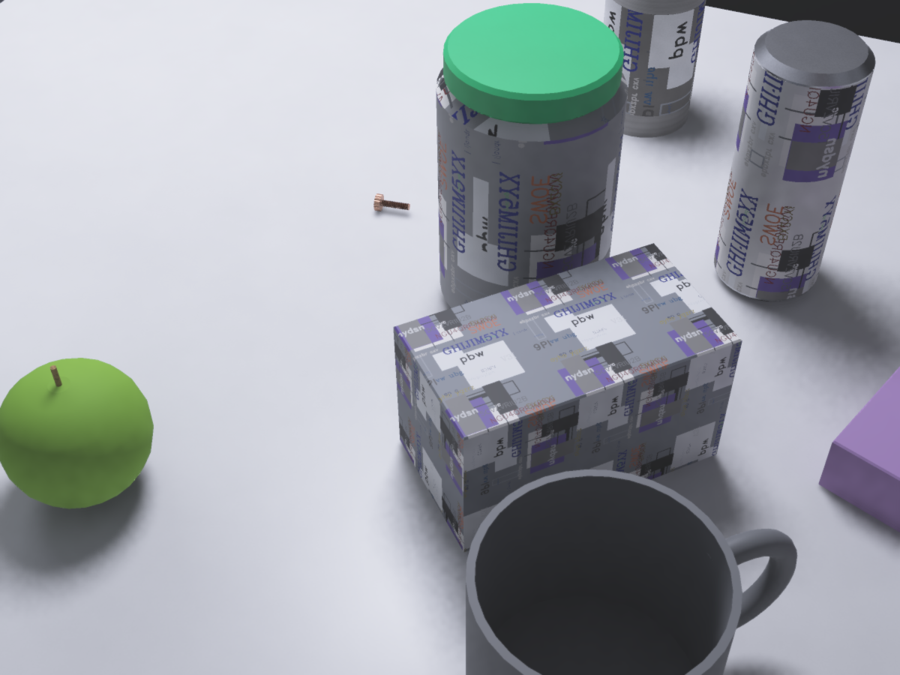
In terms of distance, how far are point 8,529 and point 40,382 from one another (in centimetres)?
7.0

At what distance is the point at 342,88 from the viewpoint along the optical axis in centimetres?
75.6

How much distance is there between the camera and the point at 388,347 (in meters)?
0.592

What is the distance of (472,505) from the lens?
0.484m

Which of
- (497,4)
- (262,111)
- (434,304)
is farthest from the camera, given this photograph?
(497,4)

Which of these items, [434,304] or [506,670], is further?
[434,304]

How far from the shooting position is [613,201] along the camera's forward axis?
0.562 metres

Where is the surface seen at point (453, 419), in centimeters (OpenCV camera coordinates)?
(0.1, 3.1, 46.0)

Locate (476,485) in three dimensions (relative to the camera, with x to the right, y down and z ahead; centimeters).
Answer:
(1.1, 5.9, 47.6)

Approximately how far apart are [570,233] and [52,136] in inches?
13.80

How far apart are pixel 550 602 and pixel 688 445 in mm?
97

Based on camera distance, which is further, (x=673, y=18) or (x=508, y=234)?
(x=673, y=18)

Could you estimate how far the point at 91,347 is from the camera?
1.948 feet

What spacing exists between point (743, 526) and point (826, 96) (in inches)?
7.45

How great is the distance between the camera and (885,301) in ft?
2.008

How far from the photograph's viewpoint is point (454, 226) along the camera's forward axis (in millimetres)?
562

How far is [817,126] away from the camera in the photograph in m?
0.533
